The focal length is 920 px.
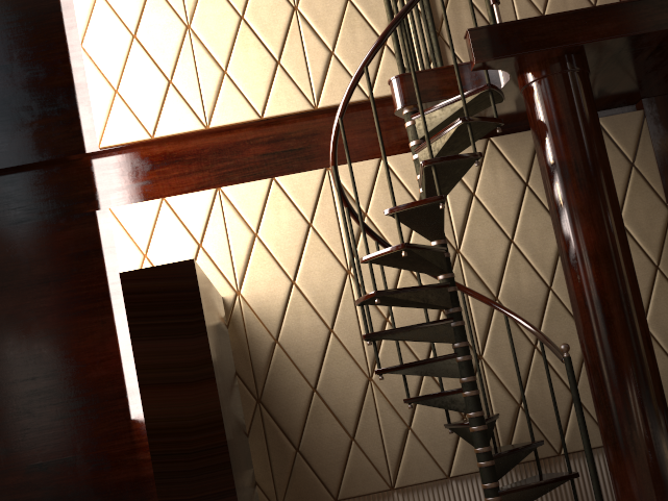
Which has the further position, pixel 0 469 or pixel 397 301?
pixel 0 469

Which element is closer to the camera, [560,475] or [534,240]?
[560,475]

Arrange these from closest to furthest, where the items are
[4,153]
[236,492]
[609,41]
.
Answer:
[236,492] < [609,41] < [4,153]

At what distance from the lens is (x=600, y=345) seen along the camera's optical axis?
13.3 ft

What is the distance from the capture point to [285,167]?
17.0 feet

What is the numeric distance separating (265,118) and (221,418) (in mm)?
2053

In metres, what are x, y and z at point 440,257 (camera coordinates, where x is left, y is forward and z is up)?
(-0.50, 4.36, -0.04)

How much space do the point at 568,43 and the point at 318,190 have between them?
1565 mm

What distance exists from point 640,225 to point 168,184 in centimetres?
260

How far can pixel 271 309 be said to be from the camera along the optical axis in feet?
16.2

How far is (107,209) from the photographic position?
5.04 meters

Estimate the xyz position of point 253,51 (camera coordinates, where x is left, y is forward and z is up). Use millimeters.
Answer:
(444, 5186, 1099)

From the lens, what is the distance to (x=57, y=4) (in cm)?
524

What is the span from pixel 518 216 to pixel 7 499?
3103 millimetres

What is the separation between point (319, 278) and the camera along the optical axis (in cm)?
497

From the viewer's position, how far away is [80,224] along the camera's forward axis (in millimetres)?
5018

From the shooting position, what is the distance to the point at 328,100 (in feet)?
16.9

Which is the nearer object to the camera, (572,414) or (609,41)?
(609,41)

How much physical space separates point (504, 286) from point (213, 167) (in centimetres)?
173

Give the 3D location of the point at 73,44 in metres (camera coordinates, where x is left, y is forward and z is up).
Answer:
(1.44, 5.20, 1.14)

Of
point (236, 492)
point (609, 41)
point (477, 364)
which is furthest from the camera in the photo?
point (477, 364)

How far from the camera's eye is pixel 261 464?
4790mm

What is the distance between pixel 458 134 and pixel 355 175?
37.2 inches
